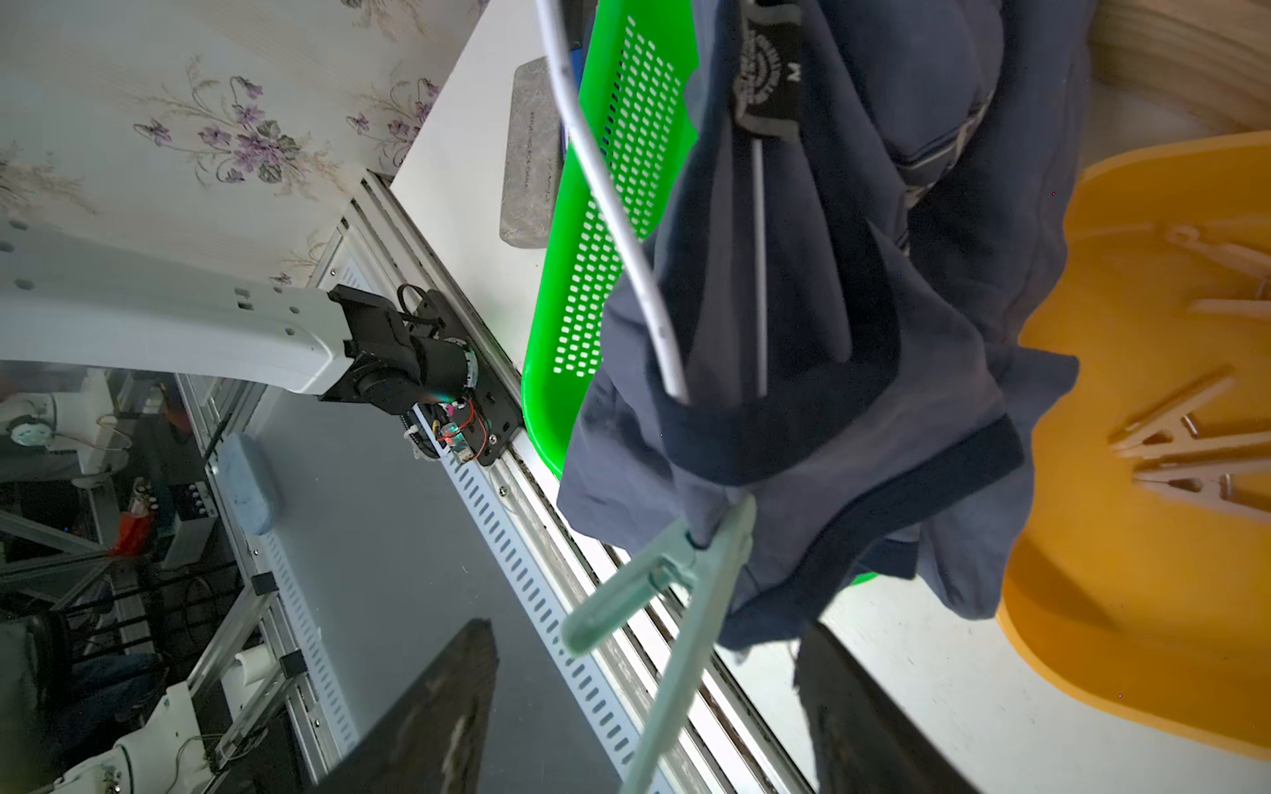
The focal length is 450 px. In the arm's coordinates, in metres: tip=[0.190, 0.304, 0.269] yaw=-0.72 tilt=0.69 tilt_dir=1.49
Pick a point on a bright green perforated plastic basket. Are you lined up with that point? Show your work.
Bright green perforated plastic basket: pixel (642, 56)
Going straight down, the gripper lands at: (800, 494)
Gap right in the picture ≈ -0.096 m
Gap up in the picture ≈ 0.301 m
Picture right, in the arm's axes = (cos(yaw), sin(yaw)) = (cos(-0.72), sin(-0.72)) = (0.752, -0.659)
Picture up, in the arm's axes = (-sin(yaw), cos(yaw)) = (0.659, 0.752)
Move = gap right × picture right + gap up × picture up = -0.096 × (0.752, -0.659) + 0.301 × (0.659, 0.752) = (0.126, 0.290) m
Target = tip + move = (0.190, 0.304) + (0.126, 0.290) = (0.316, 0.594) m
Distance to move = √(0.126² + 0.290²) = 0.316 m
Lined up (within 0.02 m)? 0.316 ≥ 0.02, so no
